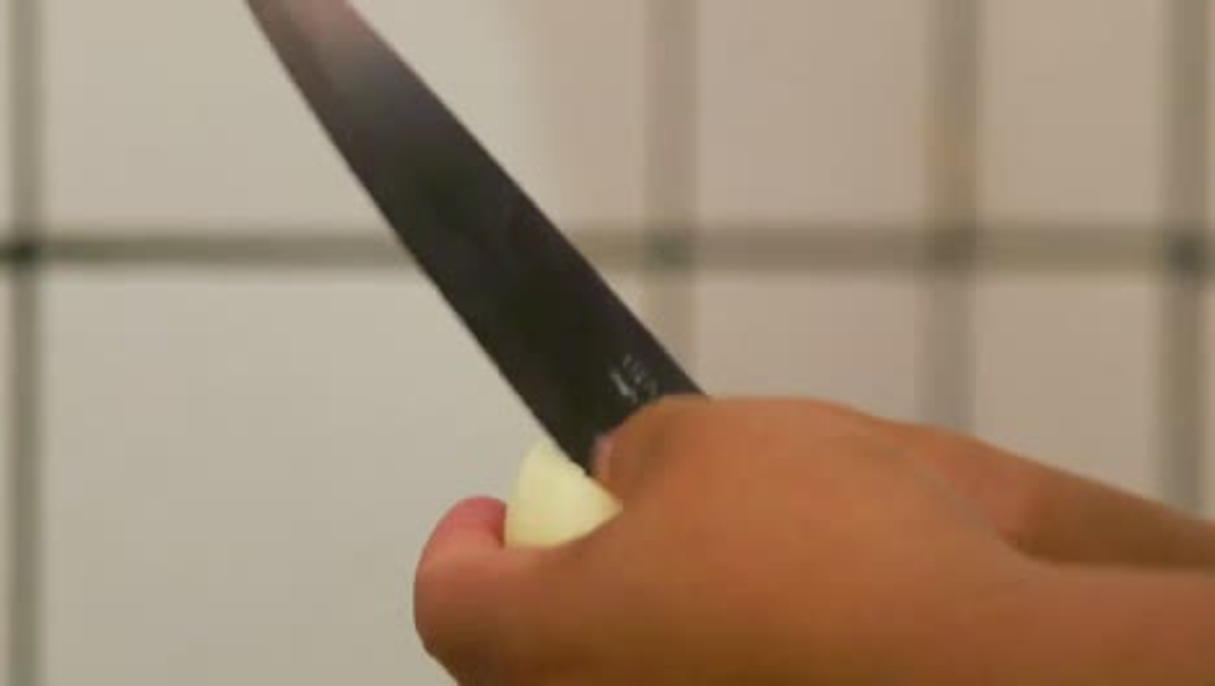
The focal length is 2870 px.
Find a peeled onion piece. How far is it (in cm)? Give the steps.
Position in the image: (554, 502)
Opposite edges: (507, 515), (603, 489)
Apparent size = sqrt((603 - 507)^2 + (515 - 489)^2) = 99 px
Actual size ≈ 2.6 cm
Distance from the camera = focal length * actual size / apparent size = 2870 * 2.6 / 99 = 75.4 cm
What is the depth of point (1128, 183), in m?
1.032
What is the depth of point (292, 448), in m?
1.063
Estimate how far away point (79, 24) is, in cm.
108.1
